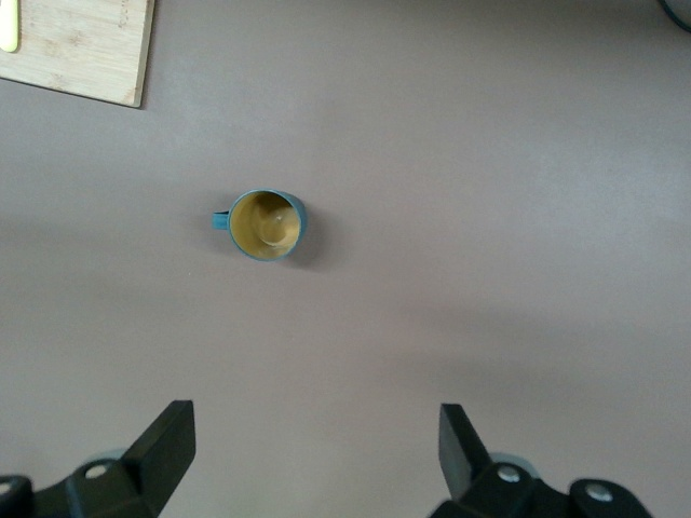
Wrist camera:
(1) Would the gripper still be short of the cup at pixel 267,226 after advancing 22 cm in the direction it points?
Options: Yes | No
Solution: Yes
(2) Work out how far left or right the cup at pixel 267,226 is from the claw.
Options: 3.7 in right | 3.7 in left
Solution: 3.7 in left
